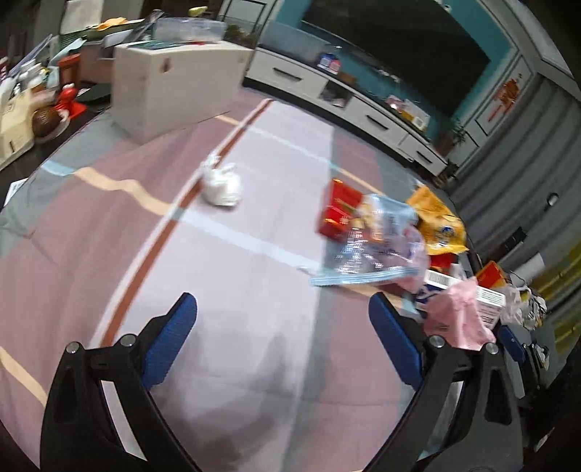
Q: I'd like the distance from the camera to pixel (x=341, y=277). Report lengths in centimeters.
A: 20.8
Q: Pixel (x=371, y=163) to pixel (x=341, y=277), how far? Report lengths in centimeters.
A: 33.2
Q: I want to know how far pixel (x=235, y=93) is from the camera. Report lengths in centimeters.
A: 31.1
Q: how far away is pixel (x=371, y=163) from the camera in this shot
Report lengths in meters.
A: 0.440
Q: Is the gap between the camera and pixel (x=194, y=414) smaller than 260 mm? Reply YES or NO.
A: YES
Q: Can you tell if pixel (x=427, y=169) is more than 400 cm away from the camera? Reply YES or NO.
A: NO
